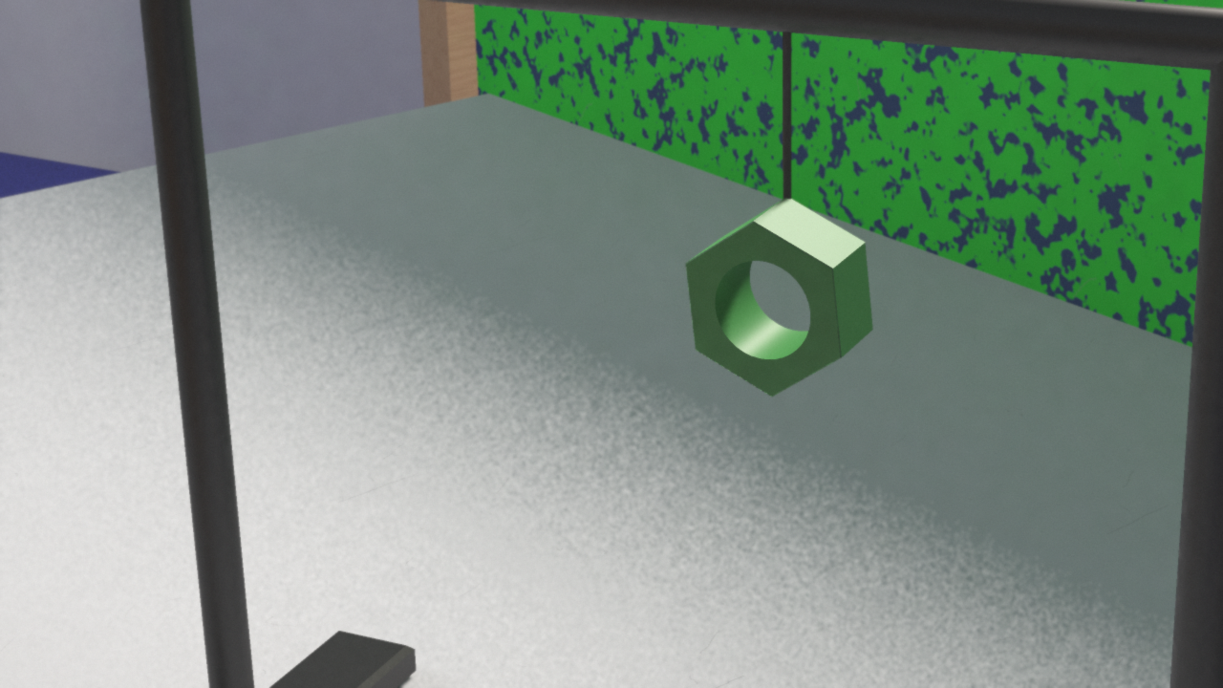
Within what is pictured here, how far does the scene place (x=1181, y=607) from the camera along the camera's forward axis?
563 mm

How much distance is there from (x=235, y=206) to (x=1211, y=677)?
2.607ft

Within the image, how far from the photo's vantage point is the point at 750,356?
0.574m

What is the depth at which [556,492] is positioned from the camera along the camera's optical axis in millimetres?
921

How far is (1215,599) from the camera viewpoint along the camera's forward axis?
0.558 m

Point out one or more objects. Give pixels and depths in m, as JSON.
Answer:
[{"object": "nut", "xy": [740, 317], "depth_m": 0.583}]

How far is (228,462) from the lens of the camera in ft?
2.255

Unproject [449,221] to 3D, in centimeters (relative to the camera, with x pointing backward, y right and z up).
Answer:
(-123.4, -8.4, 6.3)

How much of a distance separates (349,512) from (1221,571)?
1.407 ft

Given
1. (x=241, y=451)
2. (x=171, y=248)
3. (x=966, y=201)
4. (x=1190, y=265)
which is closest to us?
(x=171, y=248)

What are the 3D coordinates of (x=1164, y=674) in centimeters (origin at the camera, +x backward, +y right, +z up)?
(-77.7, 18.0, -10.8)

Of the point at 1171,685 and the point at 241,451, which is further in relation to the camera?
the point at 241,451

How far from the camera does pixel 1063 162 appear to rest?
1079mm

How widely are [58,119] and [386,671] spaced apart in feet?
10.800

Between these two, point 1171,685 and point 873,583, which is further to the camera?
point 873,583

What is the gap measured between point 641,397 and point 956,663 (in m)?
0.256

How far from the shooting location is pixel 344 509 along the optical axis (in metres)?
0.912

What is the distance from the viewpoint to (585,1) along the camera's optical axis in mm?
577
